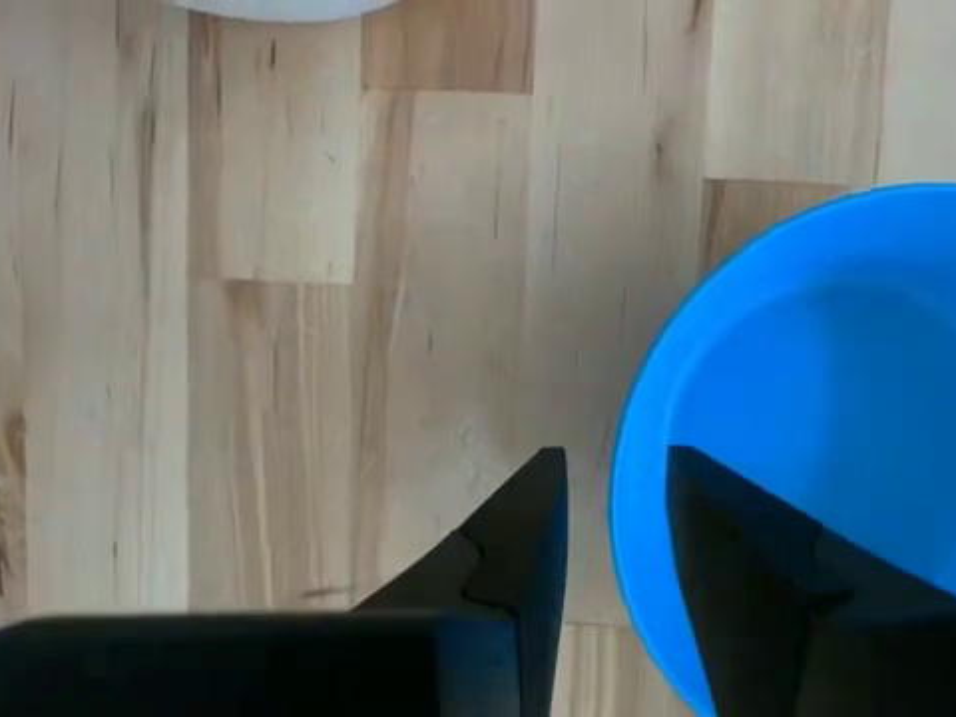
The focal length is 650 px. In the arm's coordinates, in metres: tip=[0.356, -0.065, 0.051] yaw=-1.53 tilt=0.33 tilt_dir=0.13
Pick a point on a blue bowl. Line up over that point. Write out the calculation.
Blue bowl: at (911, 399)
Spot straight below the gripper: (602, 424)
Gap right in the image ≈ 0.080 m
Gap up in the image ≈ 0.007 m
Image right, in the arm's axes = (cos(yaw), sin(yaw)) = (cos(-1.53), sin(-1.53)) = (0.041, -0.999)
Image up, in the arm's axes = (-sin(yaw), cos(yaw)) = (0.999, 0.041)
Move = gap right * image right + gap up * image up = 0.080 * (0.041, -0.999) + 0.007 * (0.999, 0.041) = (0.010, -0.080) m
Goal = tip + move = (0.356, -0.065) + (0.010, -0.080) = (0.366, -0.145) m
Distance to move = sqrt(0.010^2 + (-0.080)^2) = 0.081 m
Lined up before the move (within 0.02 m)? 0.081 >= 0.02, so no
